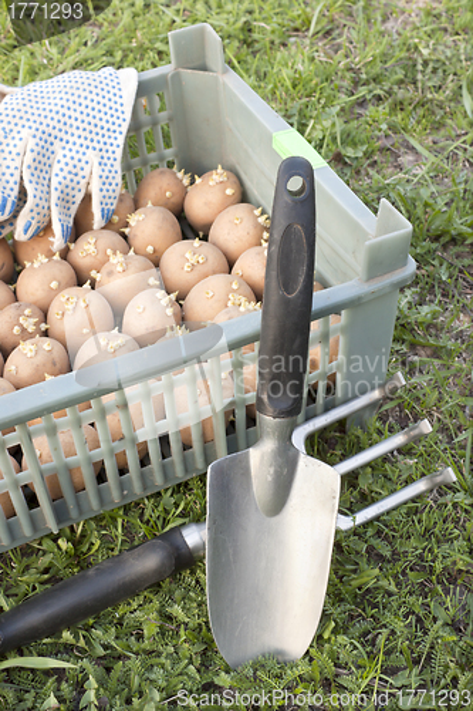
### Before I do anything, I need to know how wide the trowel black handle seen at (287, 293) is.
about 1.0 inches

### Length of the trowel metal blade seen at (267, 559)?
about 5.1 inches

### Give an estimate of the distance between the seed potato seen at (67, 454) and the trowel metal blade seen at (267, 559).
about 5.7 inches

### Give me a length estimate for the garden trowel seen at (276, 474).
about 11.9 inches

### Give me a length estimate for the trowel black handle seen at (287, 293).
about 5.4 inches

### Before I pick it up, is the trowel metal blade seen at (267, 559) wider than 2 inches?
yes

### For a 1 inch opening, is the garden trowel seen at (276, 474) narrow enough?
no

